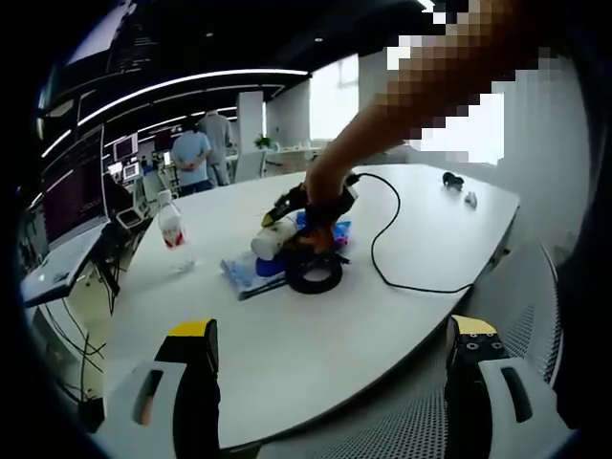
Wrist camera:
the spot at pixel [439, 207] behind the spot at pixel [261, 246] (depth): 333 mm
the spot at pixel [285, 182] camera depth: 1063 mm
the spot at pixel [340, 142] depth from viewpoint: 238 mm
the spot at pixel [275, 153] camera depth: 3361 mm
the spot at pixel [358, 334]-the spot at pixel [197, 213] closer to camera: the spot at pixel [358, 334]
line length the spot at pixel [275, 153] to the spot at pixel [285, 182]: 2669 mm
